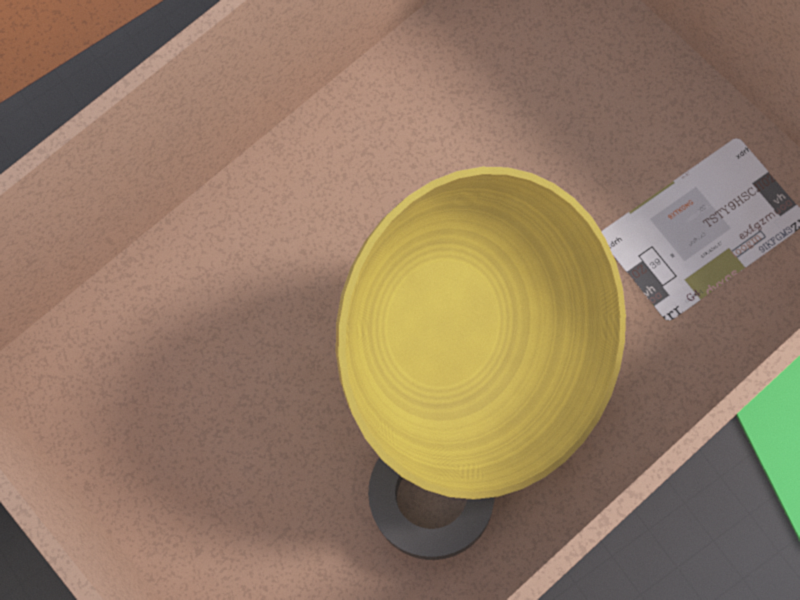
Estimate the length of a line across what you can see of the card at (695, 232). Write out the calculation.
Real size ~ 8.5 cm
Opposite edges: (632, 278), (773, 178)
Apparent size = sqrt((773 - 632)**2 + (278 - 178)**2) = 173 px
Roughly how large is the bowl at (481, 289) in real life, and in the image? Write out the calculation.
Real size ~ 13.8 cm
Opposite edges: (481, 167), (481, 497)
Apparent size = 497 - 167 = 330 px
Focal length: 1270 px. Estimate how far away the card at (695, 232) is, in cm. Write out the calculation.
Distance from the camera = focal length * real size / apparent size = 1270 * 8.5 / 173 = 62.4 cm
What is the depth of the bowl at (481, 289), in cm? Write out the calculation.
Distance from the camera = focal length * real size / apparent size = 1270 * 13.8 / 330 = 53.1 cm
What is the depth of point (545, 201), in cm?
54.5
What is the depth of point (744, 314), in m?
0.59
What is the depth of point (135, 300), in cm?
60.8
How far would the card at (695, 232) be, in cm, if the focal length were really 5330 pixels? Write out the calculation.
Distance from the camera = focal length * real size / apparent size = 5330 * 8.5 / 173 = 261.9 cm
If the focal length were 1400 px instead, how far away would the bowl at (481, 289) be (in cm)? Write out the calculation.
Distance from the camera = focal length * real size / apparent size = 1400 * 13.8 / 330 = 58.5 cm
